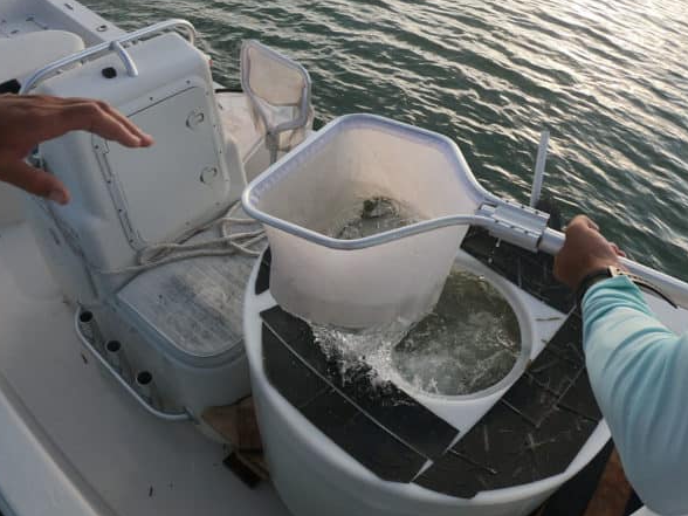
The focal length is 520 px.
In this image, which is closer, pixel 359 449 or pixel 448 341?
pixel 359 449

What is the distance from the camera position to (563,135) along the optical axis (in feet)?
19.7

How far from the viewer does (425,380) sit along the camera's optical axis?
5.33ft

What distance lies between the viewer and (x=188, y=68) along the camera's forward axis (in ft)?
6.91

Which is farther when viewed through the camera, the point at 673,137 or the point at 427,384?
the point at 673,137

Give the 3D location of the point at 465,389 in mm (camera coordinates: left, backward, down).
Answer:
(-370, -1600, 389)

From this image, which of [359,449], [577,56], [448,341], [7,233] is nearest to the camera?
[359,449]

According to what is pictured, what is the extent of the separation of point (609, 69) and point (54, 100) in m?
8.31

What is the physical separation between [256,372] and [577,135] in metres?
5.74

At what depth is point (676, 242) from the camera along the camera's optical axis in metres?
4.93

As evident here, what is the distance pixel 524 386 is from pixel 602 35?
9.21m

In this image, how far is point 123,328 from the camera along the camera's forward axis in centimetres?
240

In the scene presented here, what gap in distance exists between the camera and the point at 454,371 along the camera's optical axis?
164 centimetres

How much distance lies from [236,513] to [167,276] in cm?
101

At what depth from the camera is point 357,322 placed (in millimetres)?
1561

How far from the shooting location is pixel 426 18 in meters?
8.22

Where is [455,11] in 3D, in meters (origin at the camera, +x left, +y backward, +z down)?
(-1.95, -8.66, -4.27)

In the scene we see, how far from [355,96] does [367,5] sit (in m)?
3.34

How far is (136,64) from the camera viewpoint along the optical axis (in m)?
2.02

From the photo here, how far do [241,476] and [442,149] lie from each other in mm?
1601

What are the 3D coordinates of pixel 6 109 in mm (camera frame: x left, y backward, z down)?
(714, -1121, -320)

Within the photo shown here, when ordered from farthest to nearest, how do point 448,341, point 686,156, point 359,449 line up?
point 686,156
point 448,341
point 359,449

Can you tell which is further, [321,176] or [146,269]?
[146,269]
